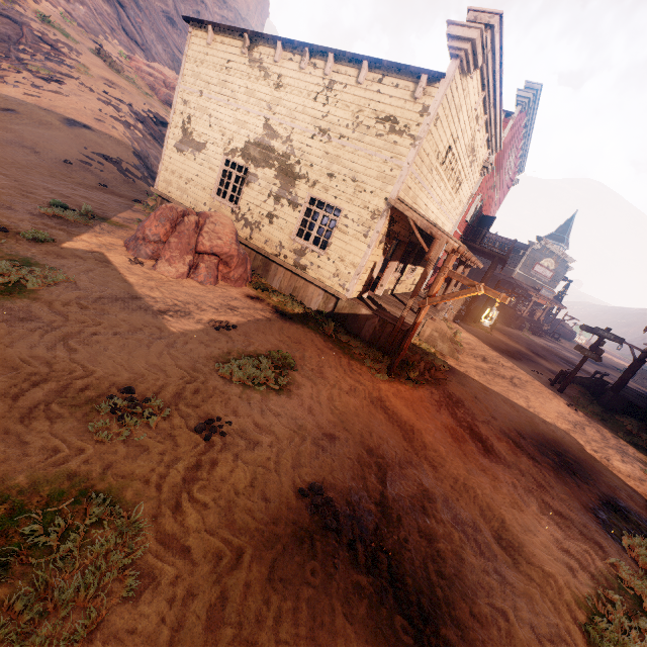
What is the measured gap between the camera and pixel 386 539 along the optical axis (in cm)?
397

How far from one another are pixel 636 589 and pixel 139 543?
6.97 metres

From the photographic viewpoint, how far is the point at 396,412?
6914mm

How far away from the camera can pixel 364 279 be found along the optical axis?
10.4 metres

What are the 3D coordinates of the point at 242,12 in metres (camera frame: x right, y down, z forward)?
(-18.73, -71.53, 74.44)

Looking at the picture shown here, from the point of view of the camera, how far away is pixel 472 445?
6.98 metres

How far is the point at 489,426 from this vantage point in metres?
8.24

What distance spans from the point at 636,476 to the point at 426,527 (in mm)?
8990

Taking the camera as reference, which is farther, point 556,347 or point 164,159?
point 556,347

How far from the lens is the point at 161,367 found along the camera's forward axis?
5.18m

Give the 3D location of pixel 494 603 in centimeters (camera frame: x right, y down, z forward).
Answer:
(199, 325, 376)

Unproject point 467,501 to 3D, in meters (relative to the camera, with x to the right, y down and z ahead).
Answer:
(2.32, 2.87, 5.21)

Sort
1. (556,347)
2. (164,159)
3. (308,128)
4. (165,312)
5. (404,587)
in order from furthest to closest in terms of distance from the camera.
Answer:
(556,347)
(164,159)
(308,128)
(165,312)
(404,587)

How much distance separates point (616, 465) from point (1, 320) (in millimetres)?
14442

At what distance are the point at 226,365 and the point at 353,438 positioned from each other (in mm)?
2557

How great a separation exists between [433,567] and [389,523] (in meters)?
0.65

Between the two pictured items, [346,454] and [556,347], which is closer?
[346,454]

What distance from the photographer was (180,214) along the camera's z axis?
9.28 m

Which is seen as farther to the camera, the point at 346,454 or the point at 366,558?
the point at 346,454

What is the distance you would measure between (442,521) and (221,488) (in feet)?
10.3

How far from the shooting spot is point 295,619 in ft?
9.34

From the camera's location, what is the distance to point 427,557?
396cm

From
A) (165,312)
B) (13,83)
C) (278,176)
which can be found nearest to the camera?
(165,312)
